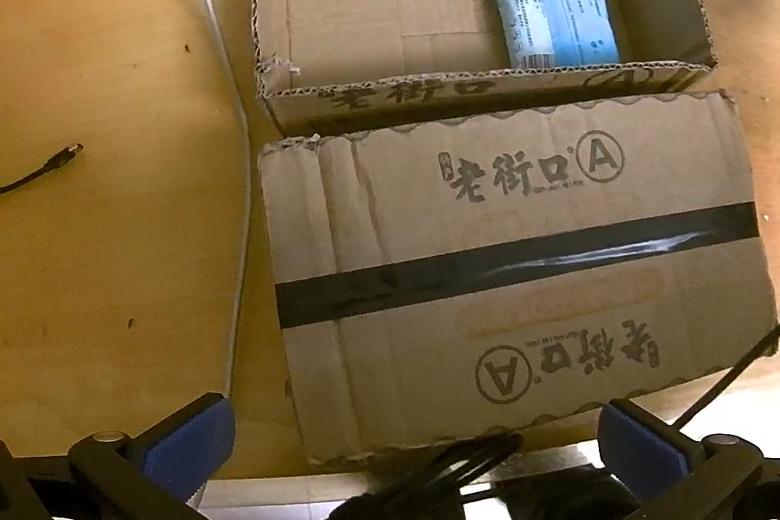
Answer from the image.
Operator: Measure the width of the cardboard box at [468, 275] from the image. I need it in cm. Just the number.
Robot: 12.6
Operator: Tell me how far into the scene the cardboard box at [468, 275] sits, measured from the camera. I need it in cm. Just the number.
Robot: 22.6
